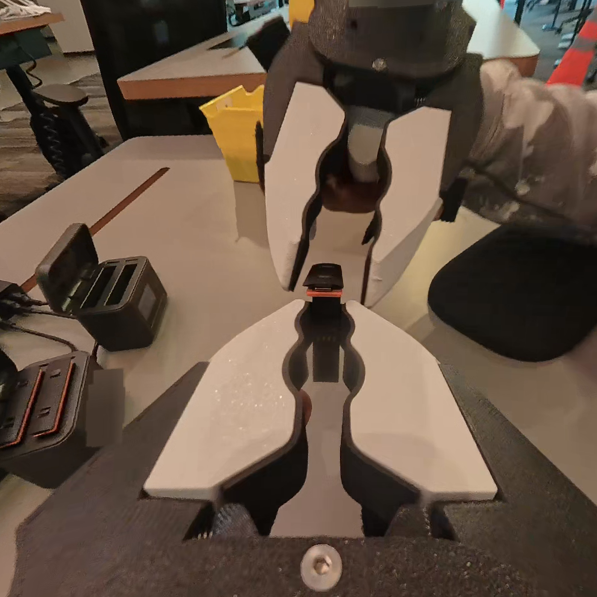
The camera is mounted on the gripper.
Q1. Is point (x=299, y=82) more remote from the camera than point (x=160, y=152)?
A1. No

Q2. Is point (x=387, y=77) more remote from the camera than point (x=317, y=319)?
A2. Yes

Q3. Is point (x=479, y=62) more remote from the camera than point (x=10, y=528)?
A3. No

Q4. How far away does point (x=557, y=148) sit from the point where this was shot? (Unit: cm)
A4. 24.1

